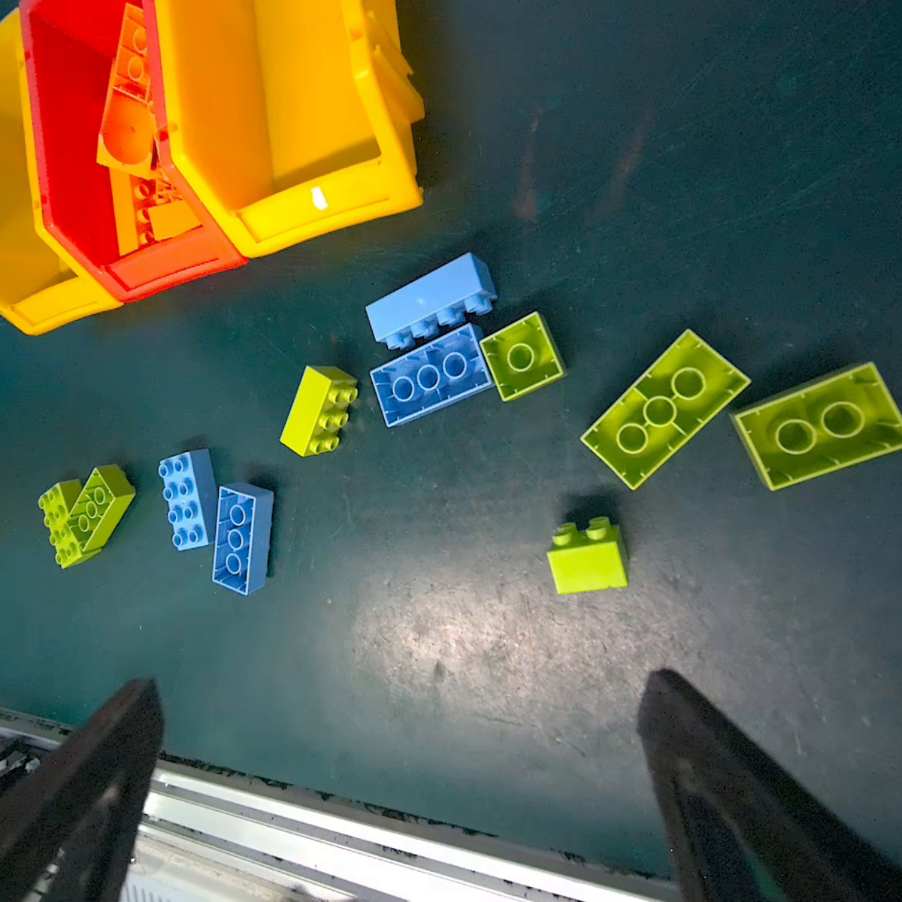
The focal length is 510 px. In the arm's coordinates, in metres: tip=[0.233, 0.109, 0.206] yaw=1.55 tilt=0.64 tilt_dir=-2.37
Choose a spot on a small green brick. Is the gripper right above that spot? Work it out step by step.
Small green brick: at (522, 355)
Going straight down, the gripper lands at: (547, 507)
Offset right in the image ≈ -0.011 m
Offset up in the image ≈ 0.075 m
Image right, in the arm's axes = (cos(yaw), sin(yaw)) = (cos(1.55), sin(1.55)) = (0.021, 1.000)
Image up, in the arm's axes = (-sin(yaw), cos(yaw)) = (-1.000, 0.021)
Move = offset right × image right + offset up × image up = -0.011 × (0.021, 1.000) + 0.075 × (-1.000, 0.021) = (-0.075, -0.009) m
New position = tip + move = (0.233, 0.109) + (-0.075, -0.009) = (0.158, 0.100) m
Length of the move = √((-0.075)² + (-0.009)²) = 0.076 m
Lined up (within 0.02 m)? 0.076 ≥ 0.02, so no
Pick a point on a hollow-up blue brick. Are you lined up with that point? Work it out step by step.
Hollow-up blue brick: at (431, 305)
Going straight down, the gripper lands at: (547, 507)
Offset right in the image ≈ -0.053 m
Offset up in the image ≈ 0.099 m
Image right, in the arm's axes = (cos(yaw), sin(yaw)) = (cos(1.55), sin(1.55)) = (0.021, 1.000)
Image up, in the arm's axes = (-sin(yaw), cos(yaw)) = (-1.000, 0.021)
Move = offset right × image right + offset up × image up = -0.053 × (0.021, 1.000) + 0.099 × (-1.000, 0.021) = (-0.100, -0.051) m
New position = tip + move = (0.233, 0.109) + (-0.100, -0.051) = (0.133, 0.058) m
Length of the move = √((-0.100)² + (-0.051)²) = 0.112 m
Lined up (within 0.02 m)? 0.112 ≥ 0.02, so no
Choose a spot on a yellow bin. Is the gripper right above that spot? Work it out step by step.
Yellow bin: at (291, 98)
Going straight down, the gripper lands at: (547, 507)
Offset right in the image ≈ -0.160 m
Offset up in the image ≈ 0.234 m
Image right, in the arm's axes = (cos(yaw), sin(yaw)) = (cos(1.55), sin(1.55)) = (0.021, 1.000)
Image up, in the arm's axes = (-sin(yaw), cos(yaw)) = (-1.000, 0.021)
Move = offset right × image right + offset up × image up = -0.160 × (0.021, 1.000) + 0.234 × (-1.000, 0.021) = (-0.237, -0.155) m
New position = tip + move = (0.233, 0.109) + (-0.237, -0.155) = (-0.004, -0.046) m
Length of the move = √((-0.237)² + (-0.155)²) = 0.283 m
Lined up (within 0.02 m)? 0.283 ≥ 0.02, so no
